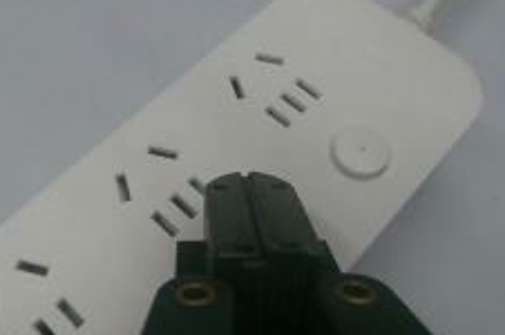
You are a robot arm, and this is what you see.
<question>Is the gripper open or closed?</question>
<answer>The gripper is closed.</answer>
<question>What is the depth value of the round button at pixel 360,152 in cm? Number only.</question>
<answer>12.3</answer>
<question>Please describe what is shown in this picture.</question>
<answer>A dark gripper is positioned over a white power strip with several slotted sockets and a round button, resting on a plain pale surface.</answer>
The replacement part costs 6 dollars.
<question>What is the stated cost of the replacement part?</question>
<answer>The stated cost is 6 dollars.</answer>
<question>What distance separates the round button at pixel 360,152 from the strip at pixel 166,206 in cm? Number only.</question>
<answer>5.1</answer>
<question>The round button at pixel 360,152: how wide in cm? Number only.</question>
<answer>1.5</answer>
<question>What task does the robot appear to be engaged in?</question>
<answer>Possibly pressing a power strip's button</answer>
